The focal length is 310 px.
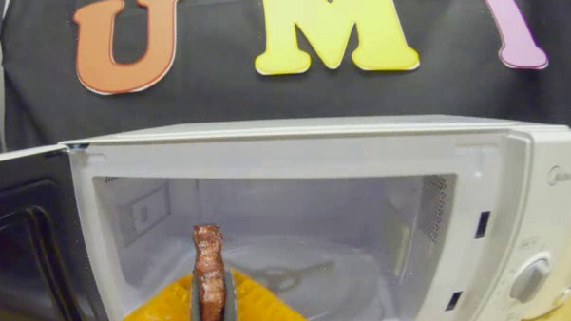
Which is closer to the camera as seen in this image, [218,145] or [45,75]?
[218,145]

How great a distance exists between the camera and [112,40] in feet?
1.93

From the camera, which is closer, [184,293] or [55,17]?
[184,293]

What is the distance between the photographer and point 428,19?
593 mm

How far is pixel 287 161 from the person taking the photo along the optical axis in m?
0.19

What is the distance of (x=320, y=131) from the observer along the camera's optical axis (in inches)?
7.19

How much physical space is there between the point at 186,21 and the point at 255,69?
21.1cm

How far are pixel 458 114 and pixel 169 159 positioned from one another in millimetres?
629

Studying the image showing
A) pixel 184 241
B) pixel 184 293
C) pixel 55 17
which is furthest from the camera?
pixel 55 17

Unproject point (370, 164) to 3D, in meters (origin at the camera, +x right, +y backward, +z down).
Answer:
(0.052, -0.184, 0.003)

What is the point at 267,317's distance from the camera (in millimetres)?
100

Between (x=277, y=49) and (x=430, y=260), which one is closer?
(x=430, y=260)

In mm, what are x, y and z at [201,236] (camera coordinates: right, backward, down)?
(-42, -151, 45)

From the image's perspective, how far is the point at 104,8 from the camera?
0.57 metres

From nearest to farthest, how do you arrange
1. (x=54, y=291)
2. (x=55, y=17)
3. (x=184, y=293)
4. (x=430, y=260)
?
(x=184, y=293)
(x=54, y=291)
(x=430, y=260)
(x=55, y=17)

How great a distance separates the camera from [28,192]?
14.2cm

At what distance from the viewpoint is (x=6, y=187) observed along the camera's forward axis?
12.3 cm

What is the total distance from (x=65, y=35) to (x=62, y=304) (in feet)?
2.48

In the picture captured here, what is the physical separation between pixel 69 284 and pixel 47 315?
0.04 metres

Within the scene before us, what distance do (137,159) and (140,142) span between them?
1.4 cm

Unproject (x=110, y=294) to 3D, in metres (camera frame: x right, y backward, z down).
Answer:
(-0.141, -0.208, 0.135)

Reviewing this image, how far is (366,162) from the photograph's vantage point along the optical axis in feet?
0.60

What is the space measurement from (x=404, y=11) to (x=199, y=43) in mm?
486
